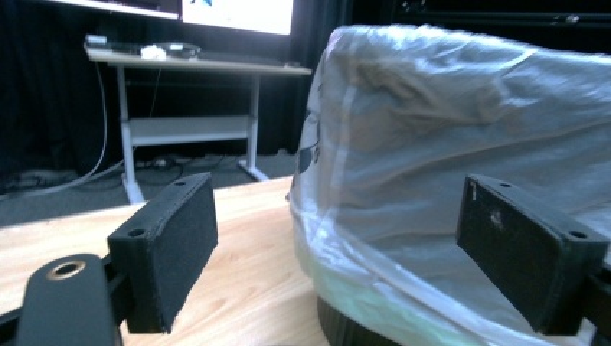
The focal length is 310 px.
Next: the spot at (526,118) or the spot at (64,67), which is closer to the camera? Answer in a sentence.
Between the spot at (526,118) and the spot at (64,67), the one closer to the camera is the spot at (526,118).
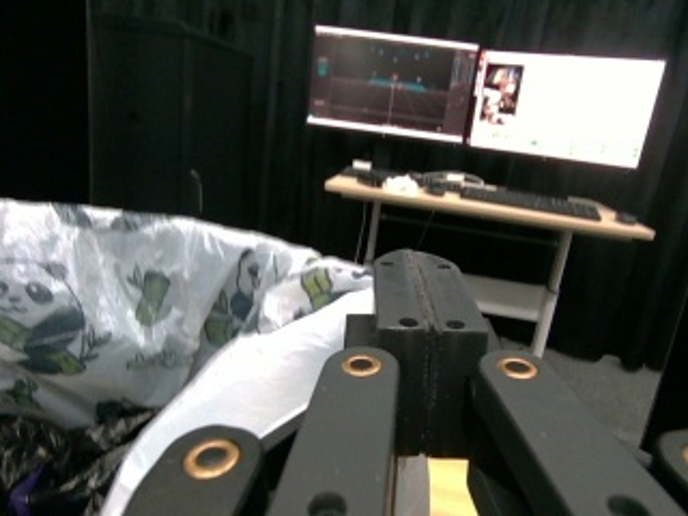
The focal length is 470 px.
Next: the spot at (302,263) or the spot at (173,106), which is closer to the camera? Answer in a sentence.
Between the spot at (302,263) and the spot at (173,106), the one closer to the camera is the spot at (302,263).
